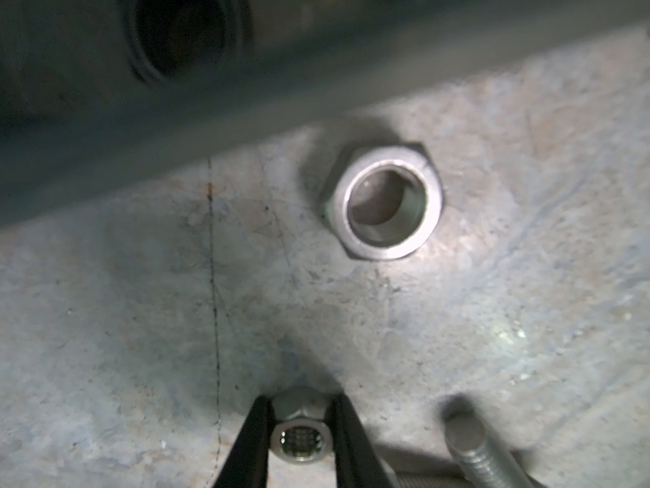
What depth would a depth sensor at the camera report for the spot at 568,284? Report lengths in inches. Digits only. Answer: 3.3
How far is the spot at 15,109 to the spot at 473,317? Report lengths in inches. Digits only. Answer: 5.0
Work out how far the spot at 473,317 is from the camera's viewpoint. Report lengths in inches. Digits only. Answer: 3.4
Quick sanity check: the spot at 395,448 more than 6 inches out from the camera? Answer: Nope.
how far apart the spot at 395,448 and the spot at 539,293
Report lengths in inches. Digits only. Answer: 2.8
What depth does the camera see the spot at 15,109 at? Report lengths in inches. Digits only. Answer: 2.2
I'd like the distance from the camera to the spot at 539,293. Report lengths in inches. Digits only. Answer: 3.3
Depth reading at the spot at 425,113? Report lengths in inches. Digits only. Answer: 2.6
